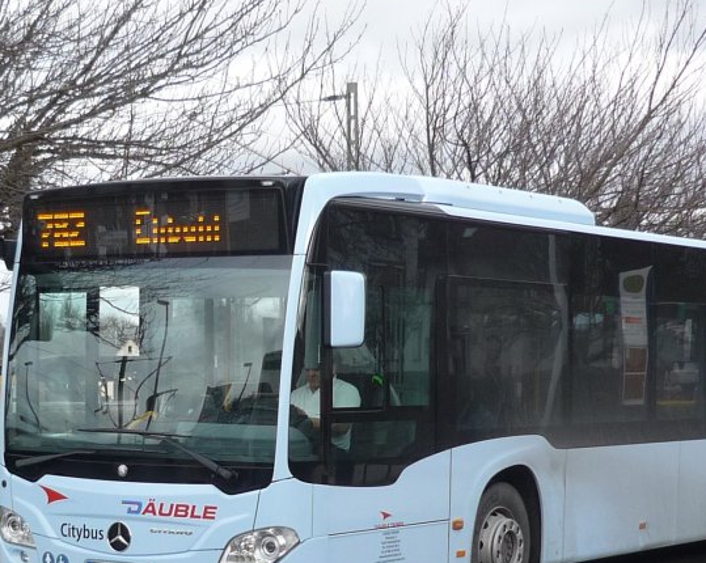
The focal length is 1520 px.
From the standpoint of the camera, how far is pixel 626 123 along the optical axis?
20.9 metres

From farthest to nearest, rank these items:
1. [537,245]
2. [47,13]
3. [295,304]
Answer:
[47,13] → [537,245] → [295,304]

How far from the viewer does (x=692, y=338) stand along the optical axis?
12.8 metres

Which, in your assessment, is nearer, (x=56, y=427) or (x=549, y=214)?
(x=56, y=427)

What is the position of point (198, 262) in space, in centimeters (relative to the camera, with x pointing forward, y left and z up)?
(952, 95, 12)

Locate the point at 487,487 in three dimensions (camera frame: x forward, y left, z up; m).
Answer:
(10.46, -0.93, -1.42)

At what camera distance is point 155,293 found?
9.59m

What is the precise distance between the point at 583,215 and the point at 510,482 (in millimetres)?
2682

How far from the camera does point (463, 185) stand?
1089 cm

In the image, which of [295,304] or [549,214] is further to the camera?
[549,214]

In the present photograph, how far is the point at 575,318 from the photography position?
1134 cm

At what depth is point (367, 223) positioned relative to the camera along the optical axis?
961 cm

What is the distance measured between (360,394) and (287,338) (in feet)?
2.12

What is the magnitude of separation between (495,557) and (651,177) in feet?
37.6

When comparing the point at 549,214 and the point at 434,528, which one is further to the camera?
the point at 549,214

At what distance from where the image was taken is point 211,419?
922 centimetres

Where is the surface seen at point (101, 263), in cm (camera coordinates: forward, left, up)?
(989, 160, 11)

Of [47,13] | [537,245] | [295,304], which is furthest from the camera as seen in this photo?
[47,13]

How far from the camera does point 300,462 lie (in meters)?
9.02

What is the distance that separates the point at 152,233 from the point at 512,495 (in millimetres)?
3117

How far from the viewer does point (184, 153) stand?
14522 millimetres

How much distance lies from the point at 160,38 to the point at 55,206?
4.16 meters

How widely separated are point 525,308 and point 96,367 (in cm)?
306
